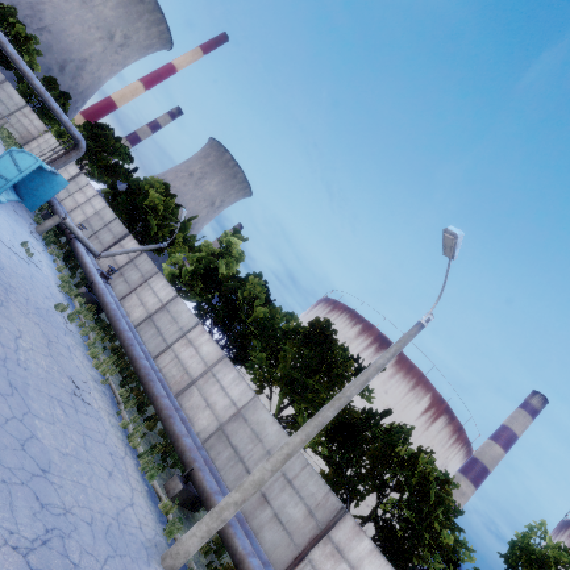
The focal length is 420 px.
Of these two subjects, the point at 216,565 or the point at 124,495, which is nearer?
the point at 124,495

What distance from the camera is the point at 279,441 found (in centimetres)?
1610

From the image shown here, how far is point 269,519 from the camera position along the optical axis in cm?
1456

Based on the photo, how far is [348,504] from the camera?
1768cm

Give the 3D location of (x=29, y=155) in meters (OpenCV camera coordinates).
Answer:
(-12.39, -6.38, 21.52)

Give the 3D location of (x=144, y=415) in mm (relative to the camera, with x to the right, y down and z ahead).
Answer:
(-5396, 5044, 17133)

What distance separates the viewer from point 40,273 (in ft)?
62.2

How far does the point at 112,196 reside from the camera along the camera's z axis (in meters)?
39.8

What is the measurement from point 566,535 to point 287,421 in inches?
3105

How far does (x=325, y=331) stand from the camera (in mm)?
19410

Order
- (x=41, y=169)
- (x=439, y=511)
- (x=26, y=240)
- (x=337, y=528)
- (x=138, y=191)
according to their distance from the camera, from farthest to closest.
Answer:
(x=138, y=191) > (x=41, y=169) > (x=26, y=240) > (x=439, y=511) > (x=337, y=528)

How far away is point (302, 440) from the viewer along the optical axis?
35.1 feet

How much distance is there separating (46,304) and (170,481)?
8138 mm

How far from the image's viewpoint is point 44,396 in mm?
10972

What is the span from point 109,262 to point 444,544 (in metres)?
24.3

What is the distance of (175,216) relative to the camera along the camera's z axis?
37124 mm

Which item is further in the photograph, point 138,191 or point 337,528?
point 138,191

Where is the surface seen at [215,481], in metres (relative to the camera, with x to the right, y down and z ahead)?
(-2.16, 6.27, 14.00)

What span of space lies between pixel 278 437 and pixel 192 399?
187 inches

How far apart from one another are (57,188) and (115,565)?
24.4 metres

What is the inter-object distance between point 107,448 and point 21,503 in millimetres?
4575

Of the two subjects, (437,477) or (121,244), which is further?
(121,244)

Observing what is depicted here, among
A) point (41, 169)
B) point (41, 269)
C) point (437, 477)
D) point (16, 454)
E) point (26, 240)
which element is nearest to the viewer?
point (16, 454)
